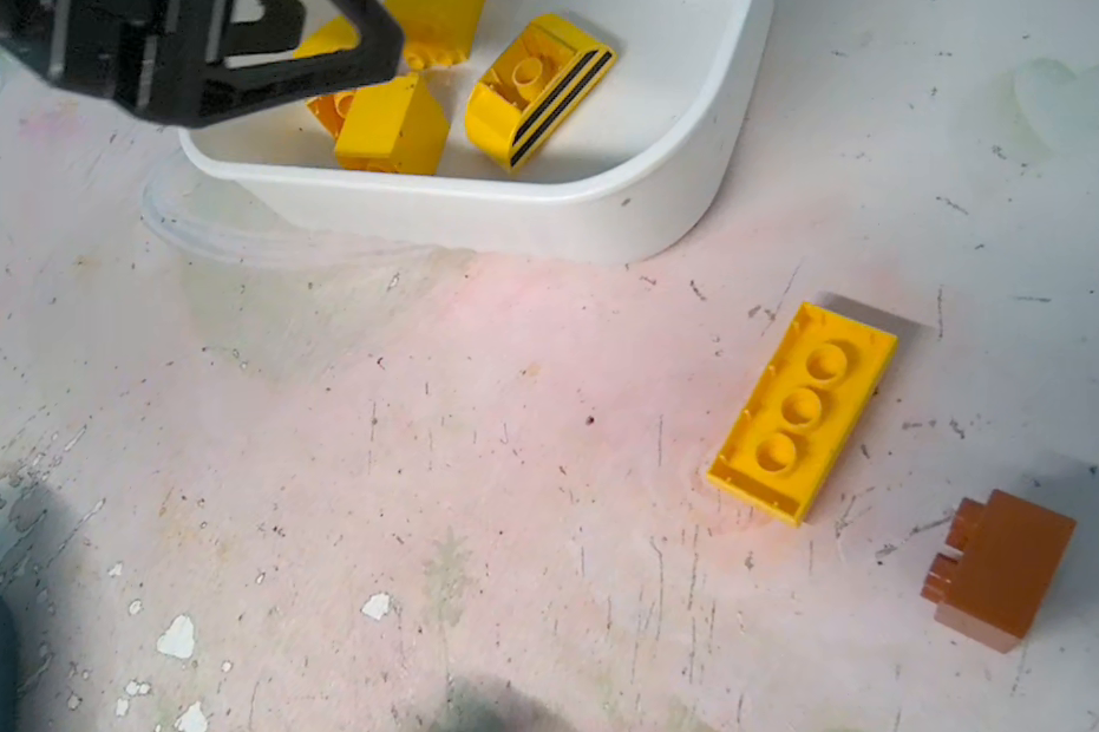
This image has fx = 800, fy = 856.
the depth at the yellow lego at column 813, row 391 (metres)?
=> 0.259 m.
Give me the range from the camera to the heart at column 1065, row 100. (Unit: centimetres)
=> 26.5 cm.
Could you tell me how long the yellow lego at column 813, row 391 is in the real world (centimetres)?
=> 6.4 cm.
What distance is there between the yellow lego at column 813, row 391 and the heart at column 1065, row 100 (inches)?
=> 4.9 in.
